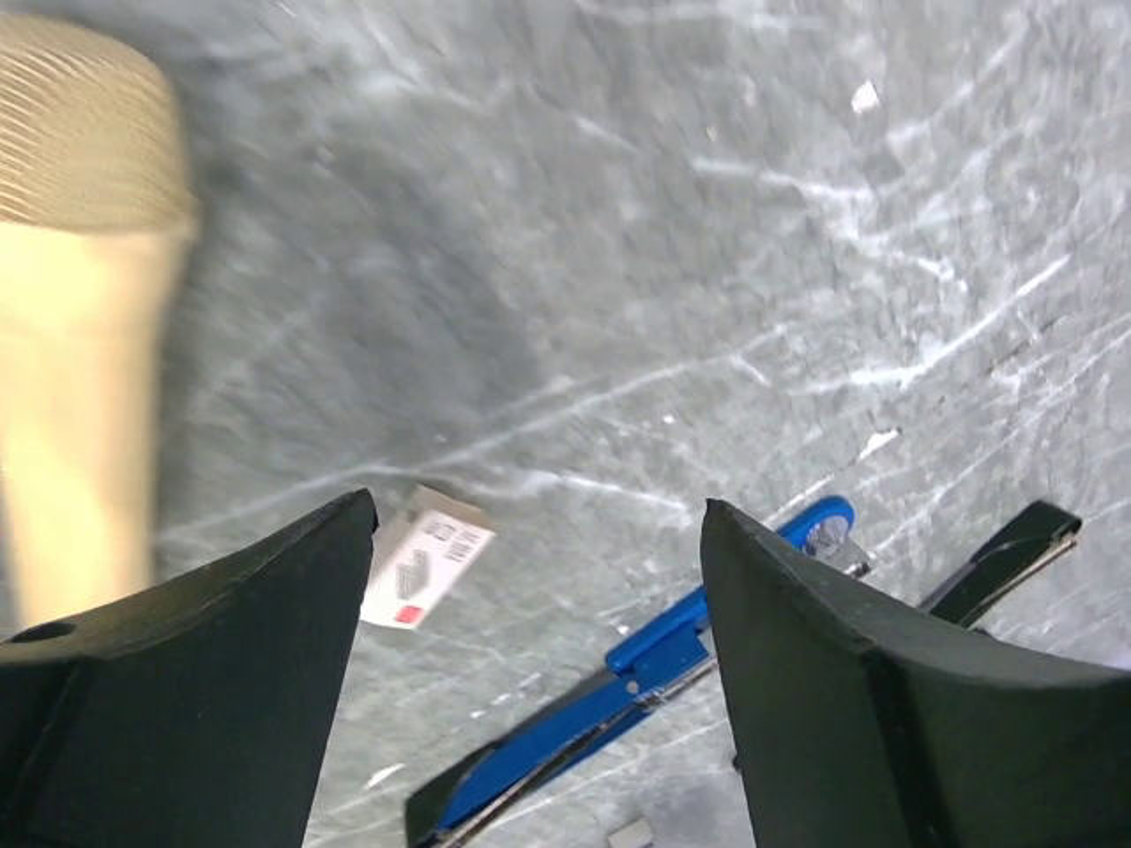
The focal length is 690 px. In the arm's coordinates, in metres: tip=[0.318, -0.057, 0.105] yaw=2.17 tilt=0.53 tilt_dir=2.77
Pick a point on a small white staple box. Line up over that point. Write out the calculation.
Small white staple box: pixel (421, 552)
Going straight down, the gripper lands at: (418, 332)
Gap right in the picture ≈ -0.012 m
Gap up in the picture ≈ -0.079 m
Picture right, in the arm's axes = (cos(yaw), sin(yaw)) = (cos(2.17), sin(2.17)) = (-0.564, 0.826)
Picture up, in the arm's axes = (-sin(yaw), cos(yaw)) = (-0.826, -0.564)
Move = gap right × picture right + gap up × picture up = -0.012 × (-0.564, 0.826) + (-0.079) × (-0.826, -0.564) = (0.072, 0.035) m
Target = tip + move = (0.318, -0.057) + (0.072, 0.035) = (0.390, -0.022) m
Distance to move = √(0.072² + 0.035²) = 0.080 m
Already lined up (within 0.02 m)? 0.080 ≥ 0.02, so no
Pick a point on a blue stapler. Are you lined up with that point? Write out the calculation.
Blue stapler: pixel (665, 654)
Going straight down, the gripper lands at: (418, 332)
Gap right in the picture ≈ 0.101 m
Gap up in the picture ≈ -0.194 m
Picture right, in the arm's axes = (cos(yaw), sin(yaw)) = (cos(2.17), sin(2.17)) = (-0.564, 0.826)
Picture up, in the arm's axes = (-sin(yaw), cos(yaw)) = (-0.826, -0.564)
Move = gap right × picture right + gap up × picture up = 0.101 × (-0.564, 0.826) + (-0.194) × (-0.826, -0.564) = (0.103, 0.193) m
Target = tip + move = (0.318, -0.057) + (0.103, 0.193) = (0.421, 0.136) m
Distance to move = √(0.103² + 0.193²) = 0.219 m
Lined up (within 0.02 m)? 0.219 ≥ 0.02, so no
